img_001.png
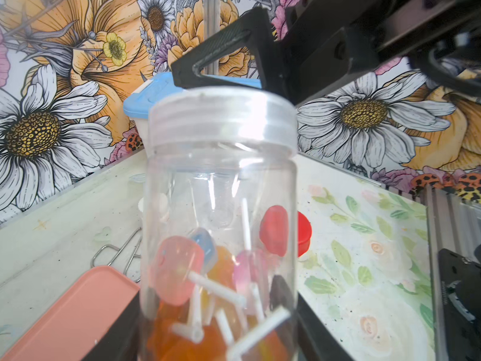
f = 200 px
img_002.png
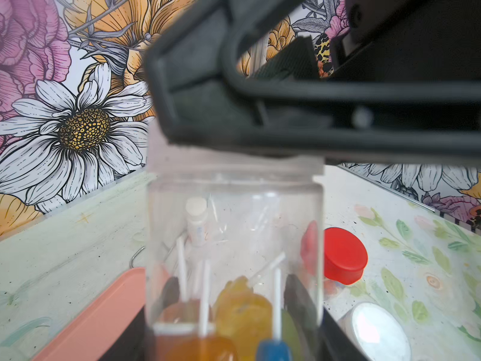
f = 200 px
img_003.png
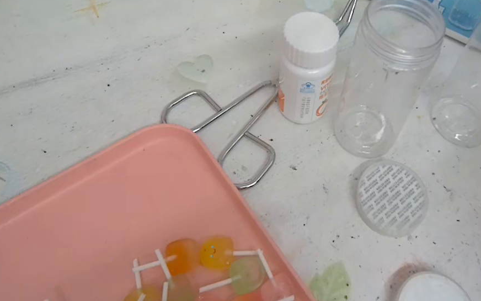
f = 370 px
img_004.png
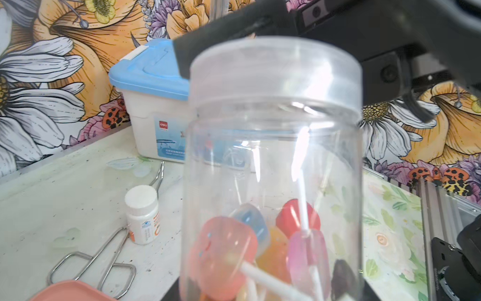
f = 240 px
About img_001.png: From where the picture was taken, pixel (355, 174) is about 25.6 in away.
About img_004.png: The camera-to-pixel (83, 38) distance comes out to 19.8 in.
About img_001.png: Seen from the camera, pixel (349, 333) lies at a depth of 12.7 in.
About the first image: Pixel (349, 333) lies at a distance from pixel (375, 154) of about 18.5 in.
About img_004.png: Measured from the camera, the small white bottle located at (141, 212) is 14.1 in away.
